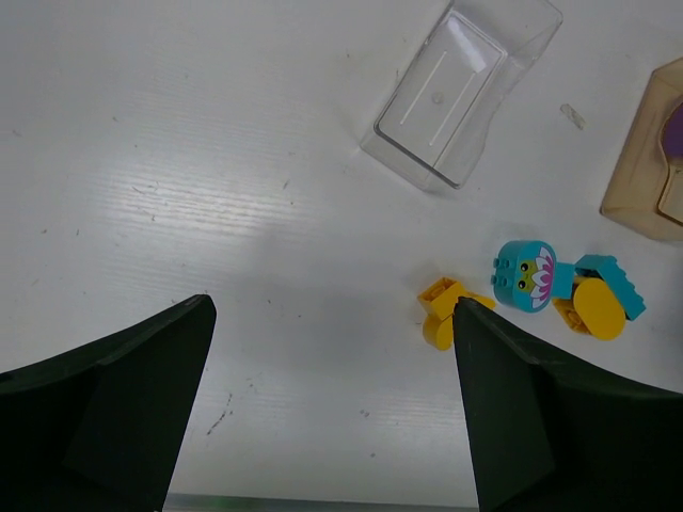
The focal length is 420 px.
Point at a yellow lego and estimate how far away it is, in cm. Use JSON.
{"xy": [593, 312], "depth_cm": 37.3}
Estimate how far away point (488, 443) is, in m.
0.106
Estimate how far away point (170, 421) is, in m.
0.116
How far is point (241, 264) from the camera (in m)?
0.348
